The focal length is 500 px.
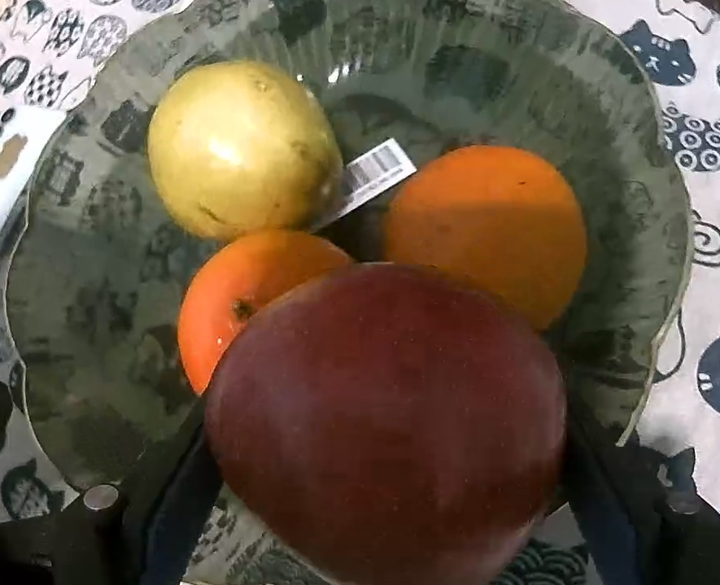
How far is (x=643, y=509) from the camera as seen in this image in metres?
0.069

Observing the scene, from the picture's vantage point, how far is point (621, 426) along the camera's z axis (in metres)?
0.106

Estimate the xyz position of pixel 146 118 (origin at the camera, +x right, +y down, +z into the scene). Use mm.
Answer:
(-112, -89, 234)

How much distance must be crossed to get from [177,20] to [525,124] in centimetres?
17.0

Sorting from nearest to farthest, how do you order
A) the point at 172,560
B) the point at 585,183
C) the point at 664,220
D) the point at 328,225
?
the point at 172,560, the point at 664,220, the point at 585,183, the point at 328,225

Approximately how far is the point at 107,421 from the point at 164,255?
3.10 inches

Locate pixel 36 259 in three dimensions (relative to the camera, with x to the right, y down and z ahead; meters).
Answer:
(-0.139, -0.013, 0.182)

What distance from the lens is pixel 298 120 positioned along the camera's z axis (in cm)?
15.9

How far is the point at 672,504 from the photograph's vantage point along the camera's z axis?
69 mm

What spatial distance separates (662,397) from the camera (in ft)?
0.454

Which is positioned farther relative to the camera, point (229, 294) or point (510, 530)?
point (229, 294)

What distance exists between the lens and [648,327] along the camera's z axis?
0.114 m

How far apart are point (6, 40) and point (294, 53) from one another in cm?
27.1

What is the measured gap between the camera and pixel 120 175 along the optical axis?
0.745ft

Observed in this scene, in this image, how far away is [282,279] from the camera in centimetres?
14.0

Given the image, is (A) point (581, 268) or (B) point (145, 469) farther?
(A) point (581, 268)

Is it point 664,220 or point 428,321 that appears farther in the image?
point 664,220

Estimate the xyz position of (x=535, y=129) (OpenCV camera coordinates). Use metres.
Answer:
(0.069, -0.064, 0.183)

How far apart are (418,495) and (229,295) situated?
0.085m

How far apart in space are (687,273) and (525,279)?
4.5 centimetres

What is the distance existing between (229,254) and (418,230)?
57 millimetres

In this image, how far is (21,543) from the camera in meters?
0.066

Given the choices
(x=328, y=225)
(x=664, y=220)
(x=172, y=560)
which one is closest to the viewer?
(x=172, y=560)
